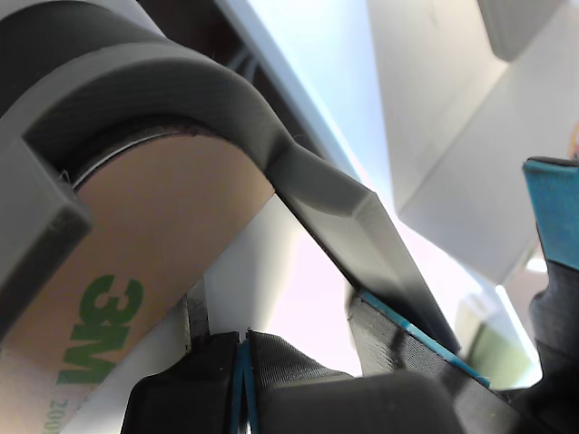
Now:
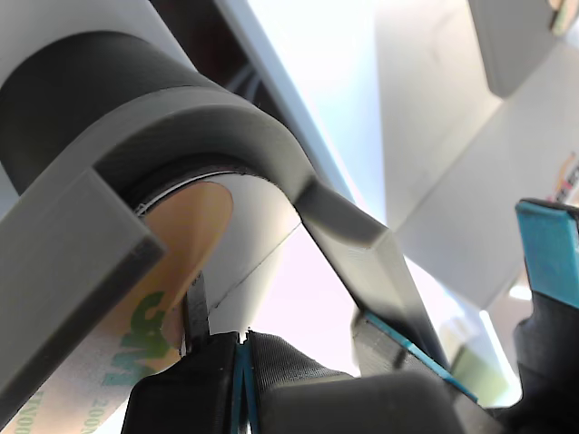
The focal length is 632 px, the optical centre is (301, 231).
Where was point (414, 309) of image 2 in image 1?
[411, 283]
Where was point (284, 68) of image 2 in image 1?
[270, 37]
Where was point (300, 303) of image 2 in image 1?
[283, 283]
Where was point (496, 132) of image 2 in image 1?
[503, 97]
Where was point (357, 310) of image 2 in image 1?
[350, 287]
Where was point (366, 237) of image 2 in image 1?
[347, 202]
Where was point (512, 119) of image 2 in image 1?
[519, 84]
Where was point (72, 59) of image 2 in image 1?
[20, 31]
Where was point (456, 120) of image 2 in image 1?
[460, 86]
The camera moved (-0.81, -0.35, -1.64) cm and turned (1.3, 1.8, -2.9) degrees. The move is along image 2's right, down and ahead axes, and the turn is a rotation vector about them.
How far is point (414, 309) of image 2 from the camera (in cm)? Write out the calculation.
Match in image 1: (411, 283)
Lens distortion: small
With the camera's turn undone = (411, 283) rotated by (-1.3, -1.8, 2.9) degrees = (388, 302)
Shift in x = 388 - 414 = -26 px
Pixels from centre = 388 - 301 = 87 px
Depth = (focal length * move right - pixels from centre * move ahead) / shift = (632 * (-0.81) - 87 * (-1.64)) / (-26) = (-511.92 - (-142.68)) / (-26) = -369.24 / (-26) = 14.2 cm
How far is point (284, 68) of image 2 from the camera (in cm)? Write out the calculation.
Match in image 1: (270, 37)
Lens distortion: too large to triangulate
Depth by eye: about 23.9 cm
